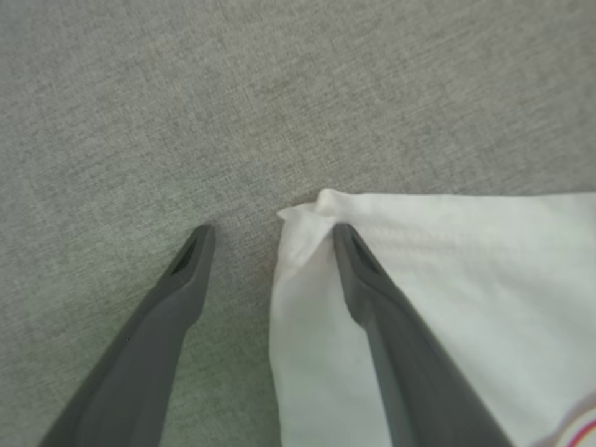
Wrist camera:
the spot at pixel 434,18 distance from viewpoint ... 105 mm.
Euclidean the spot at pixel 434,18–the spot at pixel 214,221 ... 105 mm.
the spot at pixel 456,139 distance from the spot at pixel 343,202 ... 45 mm.
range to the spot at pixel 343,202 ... 110 mm.
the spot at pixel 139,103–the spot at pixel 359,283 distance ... 97 mm.
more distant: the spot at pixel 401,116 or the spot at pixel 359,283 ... The spot at pixel 401,116.
